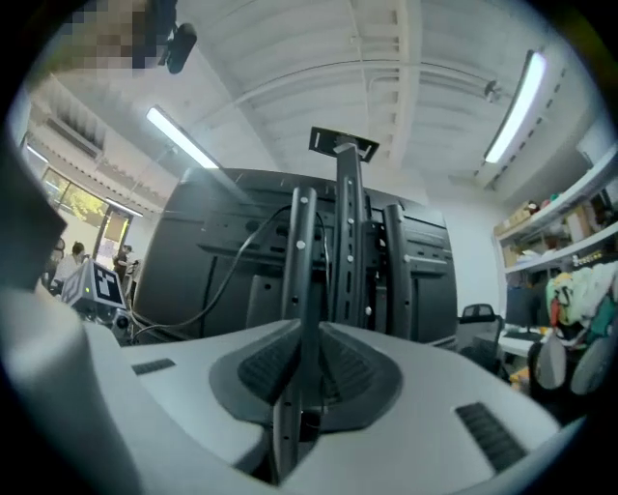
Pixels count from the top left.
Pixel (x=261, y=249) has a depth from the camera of 0.29 m.
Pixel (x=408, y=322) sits 0.24 m from the camera.
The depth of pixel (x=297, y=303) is 0.22 m.
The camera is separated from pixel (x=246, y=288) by 0.34 m.
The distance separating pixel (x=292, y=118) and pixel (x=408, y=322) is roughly 1.86 m.
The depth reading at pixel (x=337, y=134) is 0.45 m.
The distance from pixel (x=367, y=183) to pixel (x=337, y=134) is 1.49 m.
